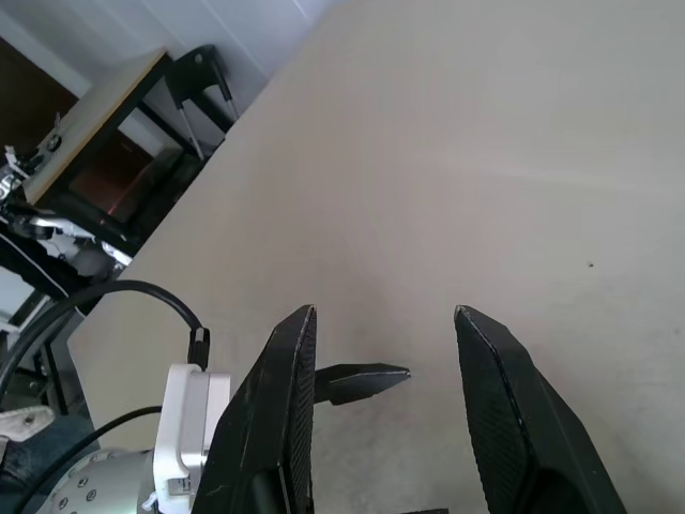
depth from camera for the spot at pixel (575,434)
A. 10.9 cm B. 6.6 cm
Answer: B
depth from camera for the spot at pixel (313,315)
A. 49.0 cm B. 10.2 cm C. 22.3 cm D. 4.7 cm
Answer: B
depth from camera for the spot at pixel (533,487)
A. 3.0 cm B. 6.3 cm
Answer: B
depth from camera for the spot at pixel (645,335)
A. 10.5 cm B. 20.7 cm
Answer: B
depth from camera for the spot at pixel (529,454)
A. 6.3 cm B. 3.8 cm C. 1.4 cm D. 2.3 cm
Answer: A
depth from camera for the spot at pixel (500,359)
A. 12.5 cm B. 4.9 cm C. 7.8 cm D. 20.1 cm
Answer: C
